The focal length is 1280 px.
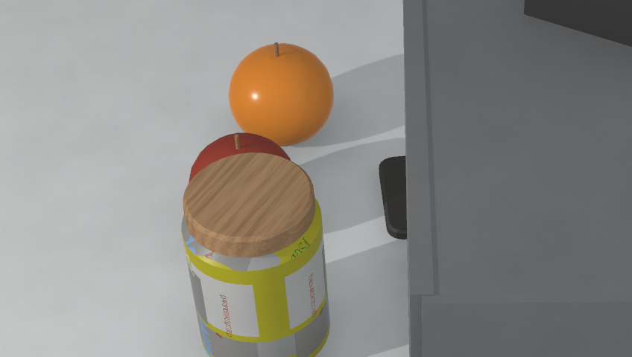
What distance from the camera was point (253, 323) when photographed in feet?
2.254

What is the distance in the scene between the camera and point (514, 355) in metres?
0.407

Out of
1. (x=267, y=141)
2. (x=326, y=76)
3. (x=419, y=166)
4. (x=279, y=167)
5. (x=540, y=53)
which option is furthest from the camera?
(x=326, y=76)

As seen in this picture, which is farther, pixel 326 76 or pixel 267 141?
pixel 326 76

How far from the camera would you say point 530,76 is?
47.3 cm

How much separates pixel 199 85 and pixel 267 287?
297 millimetres

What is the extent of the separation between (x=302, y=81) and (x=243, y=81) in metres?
0.039

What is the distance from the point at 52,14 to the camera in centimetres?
101.3

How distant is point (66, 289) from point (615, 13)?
428mm

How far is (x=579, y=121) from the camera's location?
0.452 m

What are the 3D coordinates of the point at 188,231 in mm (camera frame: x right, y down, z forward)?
(-68, 28, 679)

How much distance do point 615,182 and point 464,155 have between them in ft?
0.171

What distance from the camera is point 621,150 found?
439 mm

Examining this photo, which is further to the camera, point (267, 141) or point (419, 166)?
point (267, 141)

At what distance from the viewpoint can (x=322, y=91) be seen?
0.842 m

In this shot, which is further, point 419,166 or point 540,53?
point 540,53

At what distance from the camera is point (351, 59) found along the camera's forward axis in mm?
944

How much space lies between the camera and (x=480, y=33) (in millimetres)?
495

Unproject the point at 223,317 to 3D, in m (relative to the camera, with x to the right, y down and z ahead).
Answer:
(-0.050, 0.076, 0.690)

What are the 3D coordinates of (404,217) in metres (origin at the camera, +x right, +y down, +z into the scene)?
(0.056, 0.025, 0.803)

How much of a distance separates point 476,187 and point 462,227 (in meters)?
0.020

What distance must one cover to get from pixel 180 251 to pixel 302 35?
239 mm

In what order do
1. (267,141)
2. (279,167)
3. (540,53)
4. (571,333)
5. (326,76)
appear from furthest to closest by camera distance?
(326,76) > (267,141) > (279,167) > (540,53) > (571,333)
